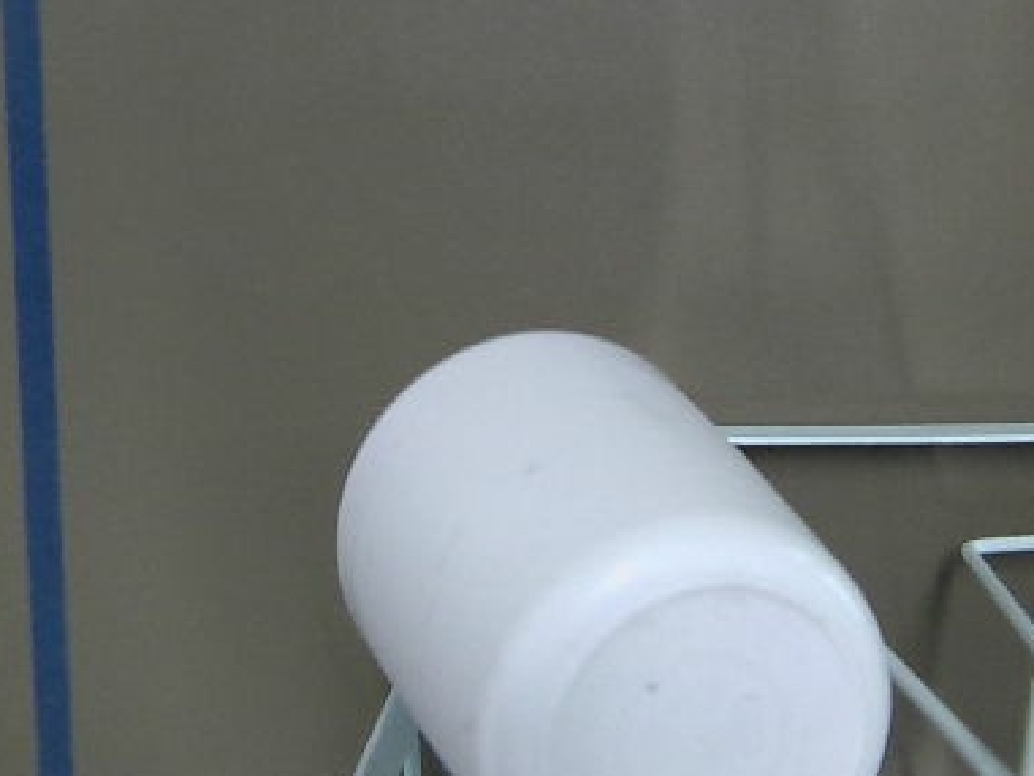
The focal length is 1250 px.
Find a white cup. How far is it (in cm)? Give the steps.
Pixel: (617, 633)
Opposite edges: (448, 768), (769, 487)
Size in the image = √((769 - 448)² + (768 - 487)²) = 427 px
Physical size ≈ 5.9 cm
Depth = focal length × physical size / size in the image = 1250 × 5.9 / 427 = 17.3 cm
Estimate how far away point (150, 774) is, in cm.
33.0
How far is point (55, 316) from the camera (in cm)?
32.3
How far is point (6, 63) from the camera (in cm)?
32.0
